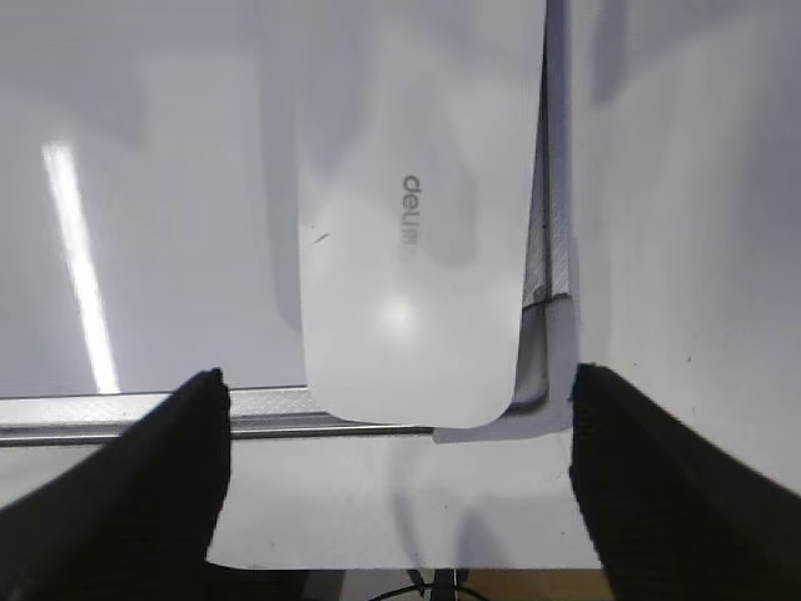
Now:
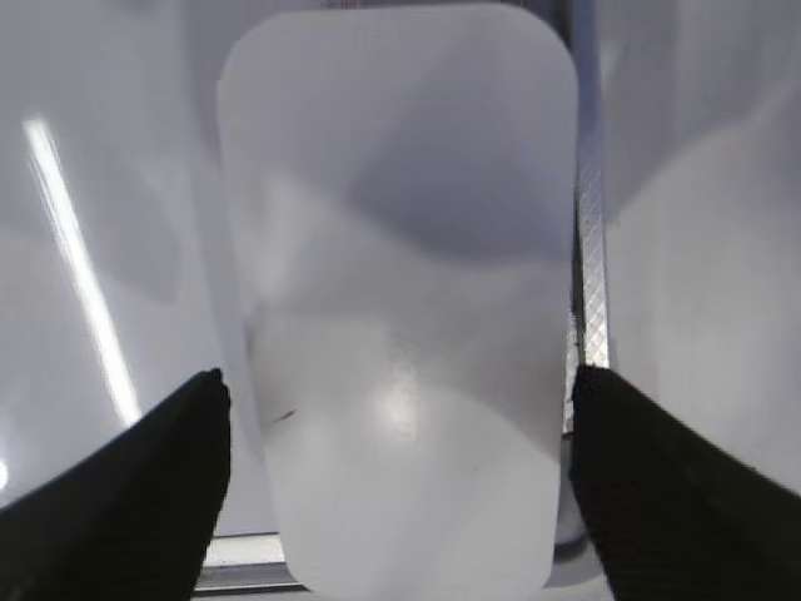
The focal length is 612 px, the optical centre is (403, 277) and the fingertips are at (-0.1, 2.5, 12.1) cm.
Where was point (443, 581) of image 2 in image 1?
[429, 399]
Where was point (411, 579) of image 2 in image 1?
[407, 395]
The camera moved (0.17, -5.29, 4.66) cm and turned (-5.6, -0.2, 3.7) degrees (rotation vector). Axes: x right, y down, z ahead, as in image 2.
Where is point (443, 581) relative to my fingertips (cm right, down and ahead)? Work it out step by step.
In image 1: (429, 399)
Lens distortion: small
Corrected for the turn = (429, 399) rotated by (5.6, 0.2, -3.7) degrees = (437, 336)
Disparity in y = 336 - 581 = -245 px
Pixels from centre = 336 - 277 = 59 px
Depth = (focal length · move down - pixels from centre · move ahead) / disparity = (612 · (-5.29) - 59 · 4.66) / (-245) = (-3237.48 - 274.94) / (-245) = -3512.42 / (-245) = 14.3 cm
Right of the camera = (x - centre x) · depth / focal length = (443 - 403) · 14.3 / 612 = 0.9 cm
Down from the camera = (y - centre y) · depth / focal length = (581 - 277) · 14.3 / 612 = 7.1 cm
Offset = (right, down, depth) - fingertips = (0.9, 7.1, 14.3) - (-0.1, 2.5, 12.1) = (1.0, 4.6, 2.2) cm
Would the fingertips close on that exact spot? no
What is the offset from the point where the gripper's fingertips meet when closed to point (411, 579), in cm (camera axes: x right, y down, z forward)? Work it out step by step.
In image 1: (407, 395)
Lens distortion: small
Corrected for the turn = (407, 395) rotated by (5.6, 0.2, -3.7) degrees = (415, 333)
Disparity in y = 333 - 579 = -246 px
Pixels from centre = 333 - 277 = 56 px
Depth = (focal length · move down - pixels from centre · move ahead) / disparity = (612 · (-5.29) - 56 · 4.66) / (-246) = (-3237.48 - 260.96) / (-246) = -3498.44 / (-246) = 14.2 cm
Right of the camera = (x - centre x) · depth / focal length = (411 - 403) · 14.2 / 612 = 0.2 cm
Down from the camera = (y - centre y) · depth / focal length = (579 - 277) · 14.2 / 612 = 7.0 cm
Offset = (right, down, depth) - fingertips = (0.2, 7.0, 14.2) - (-0.1, 2.5, 12.1) = (0.3, 4.5, 2.1) cm
Would the fingertips close on that exact spot? no
